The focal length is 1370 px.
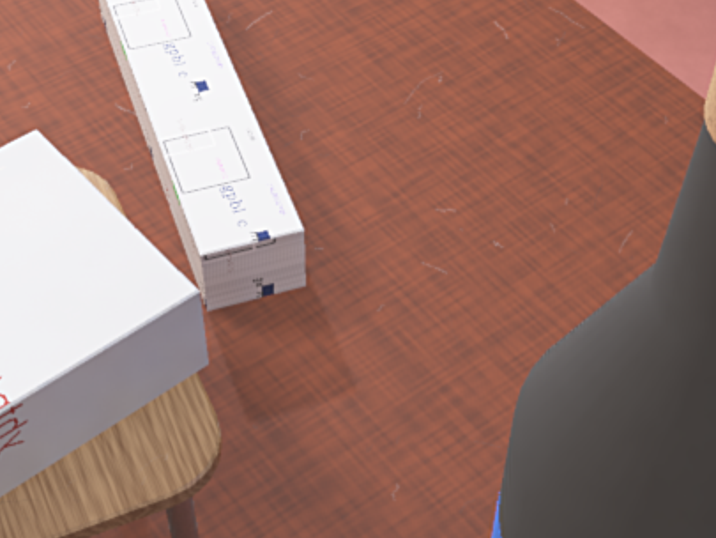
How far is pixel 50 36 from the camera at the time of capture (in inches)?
26.72

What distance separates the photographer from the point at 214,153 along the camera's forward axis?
576mm

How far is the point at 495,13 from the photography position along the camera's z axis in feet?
2.281

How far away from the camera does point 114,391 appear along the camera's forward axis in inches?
16.76

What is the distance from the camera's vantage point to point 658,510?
0.900 ft

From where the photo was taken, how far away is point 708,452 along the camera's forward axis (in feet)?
0.872

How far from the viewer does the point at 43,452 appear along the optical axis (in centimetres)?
42.0

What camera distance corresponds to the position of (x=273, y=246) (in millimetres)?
550
